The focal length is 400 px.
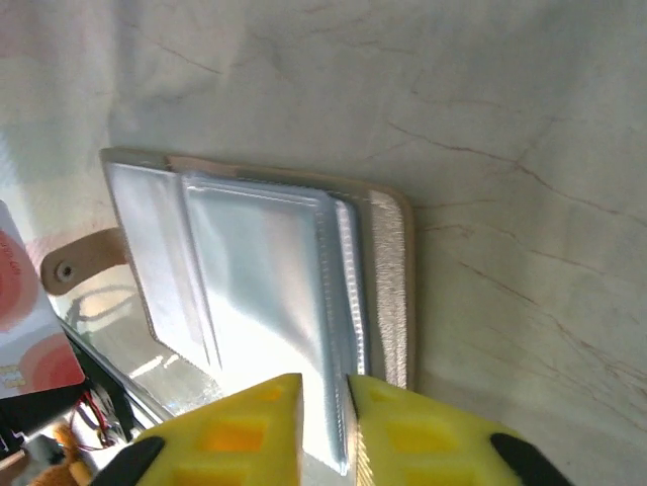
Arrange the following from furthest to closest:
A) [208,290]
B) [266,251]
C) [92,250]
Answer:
[92,250] → [208,290] → [266,251]

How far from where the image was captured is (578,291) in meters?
0.07

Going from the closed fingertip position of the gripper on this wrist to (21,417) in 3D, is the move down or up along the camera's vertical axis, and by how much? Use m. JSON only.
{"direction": "down", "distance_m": 0.122}

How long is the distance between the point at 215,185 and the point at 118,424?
1.117 ft

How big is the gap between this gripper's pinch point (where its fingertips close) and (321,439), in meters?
0.05

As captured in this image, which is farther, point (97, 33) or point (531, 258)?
point (97, 33)

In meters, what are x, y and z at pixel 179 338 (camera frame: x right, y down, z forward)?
(-0.066, 0.045, 0.188)

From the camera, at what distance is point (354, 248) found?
0.09 meters

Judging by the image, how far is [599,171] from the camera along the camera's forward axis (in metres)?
0.06

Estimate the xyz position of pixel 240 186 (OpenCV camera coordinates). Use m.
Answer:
(-0.022, -0.016, 0.113)

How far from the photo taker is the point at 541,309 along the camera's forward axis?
0.257ft

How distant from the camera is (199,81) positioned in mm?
122

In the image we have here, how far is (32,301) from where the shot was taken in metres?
0.15

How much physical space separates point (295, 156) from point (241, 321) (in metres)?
0.06

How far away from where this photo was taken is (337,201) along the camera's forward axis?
0.09m

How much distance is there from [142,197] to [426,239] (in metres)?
0.12

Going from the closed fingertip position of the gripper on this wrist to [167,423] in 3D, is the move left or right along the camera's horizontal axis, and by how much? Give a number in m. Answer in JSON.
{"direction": "left", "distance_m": 0.028}

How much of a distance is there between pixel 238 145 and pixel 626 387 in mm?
110

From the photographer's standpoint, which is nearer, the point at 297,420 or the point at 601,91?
the point at 601,91

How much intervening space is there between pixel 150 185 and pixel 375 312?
10.3 cm

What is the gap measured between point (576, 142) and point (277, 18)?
0.07 metres

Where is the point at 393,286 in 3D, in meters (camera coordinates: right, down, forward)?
(0.018, 0.010, 0.095)

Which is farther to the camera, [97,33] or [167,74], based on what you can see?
[97,33]

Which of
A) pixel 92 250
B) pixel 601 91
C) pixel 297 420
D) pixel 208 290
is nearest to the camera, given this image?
pixel 601 91

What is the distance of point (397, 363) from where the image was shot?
102 mm

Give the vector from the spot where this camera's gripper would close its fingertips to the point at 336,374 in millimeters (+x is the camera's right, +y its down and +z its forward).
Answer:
(3, 2, 20)

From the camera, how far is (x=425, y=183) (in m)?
0.09
